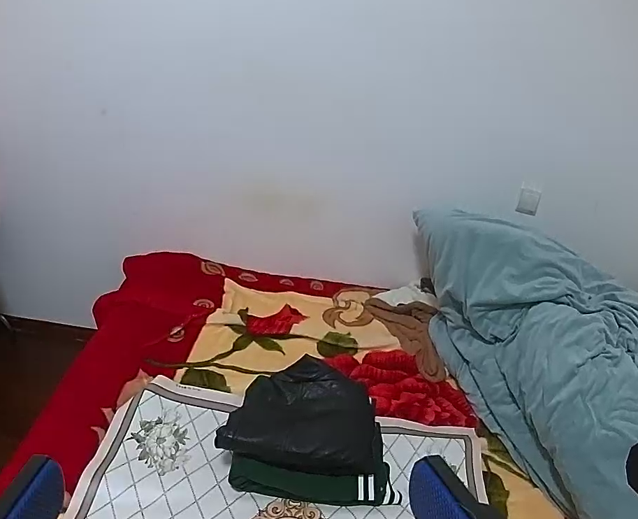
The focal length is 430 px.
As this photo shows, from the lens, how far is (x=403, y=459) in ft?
2.967

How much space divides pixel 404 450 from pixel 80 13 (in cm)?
164.8

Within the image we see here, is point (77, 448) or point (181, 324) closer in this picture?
point (77, 448)

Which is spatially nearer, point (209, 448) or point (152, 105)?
point (209, 448)

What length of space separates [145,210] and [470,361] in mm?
1202

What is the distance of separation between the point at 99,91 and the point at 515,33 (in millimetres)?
1375

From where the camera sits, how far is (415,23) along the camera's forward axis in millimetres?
1144

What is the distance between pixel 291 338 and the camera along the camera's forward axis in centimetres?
124.3

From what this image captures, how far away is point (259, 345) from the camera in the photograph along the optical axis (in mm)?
1200

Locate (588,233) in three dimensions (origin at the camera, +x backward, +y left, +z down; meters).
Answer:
(-1.384, -1.019, -0.141)

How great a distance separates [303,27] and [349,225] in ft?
2.194

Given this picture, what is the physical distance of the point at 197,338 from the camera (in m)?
1.180

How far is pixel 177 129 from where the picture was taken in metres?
1.341

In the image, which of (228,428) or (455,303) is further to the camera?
(455,303)

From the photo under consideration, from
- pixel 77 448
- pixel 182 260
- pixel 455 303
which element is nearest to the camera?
pixel 77 448

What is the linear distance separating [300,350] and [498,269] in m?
0.608

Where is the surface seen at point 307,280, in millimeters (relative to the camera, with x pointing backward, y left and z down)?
(-1537, 42, 76)

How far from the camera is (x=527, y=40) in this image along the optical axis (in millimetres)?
1120

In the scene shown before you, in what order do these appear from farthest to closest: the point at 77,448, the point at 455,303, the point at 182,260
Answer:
the point at 182,260
the point at 455,303
the point at 77,448

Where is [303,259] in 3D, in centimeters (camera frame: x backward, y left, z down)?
(-153.6, 5.4, -0.1)

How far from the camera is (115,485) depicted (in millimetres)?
718

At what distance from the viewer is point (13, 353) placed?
157.7cm

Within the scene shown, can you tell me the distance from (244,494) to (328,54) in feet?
3.948
